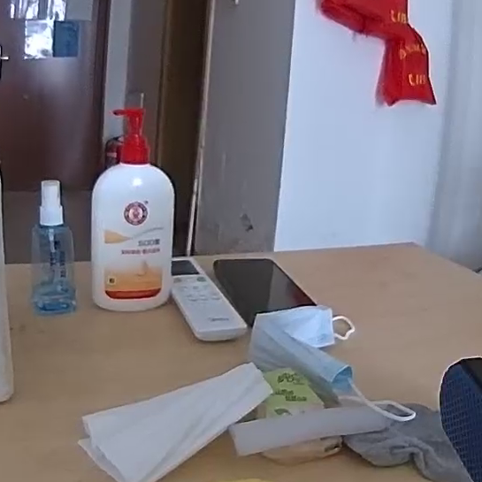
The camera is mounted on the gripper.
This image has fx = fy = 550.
- To drag the grey sock at x=419, y=443 away from the grey foam tube, should I pull it leftward in the picture?
A) yes
B) no
- B) no
- In image coordinates where x increases rightward, what sign, negative or positive, does the horizontal displacement from the white remote to the pump bottle at x=132, y=238 have?
A) negative
B) positive
- A) negative
- Cropping steadily from the left border, which object starts losing pixels first: the pump bottle at x=132, y=238 or the small spray bottle at x=54, y=256?
A) the small spray bottle
B) the pump bottle
- A) the small spray bottle
- Which side of the grey foam tube, right or left as the camera sees it, would you poke so that it slides closer to the grey sock at x=419, y=443?
A) right
B) left
- B) left
- Is the claim 'the white remote is nearer the camera than the grey sock at x=419, y=443' true?
A) no
B) yes
- A) no
- To spot the small spray bottle at x=54, y=256 near the end of an edge-to-edge sweep of the photo, should the sweep begin at the right or left edge?
A) right
B) left
- A) right
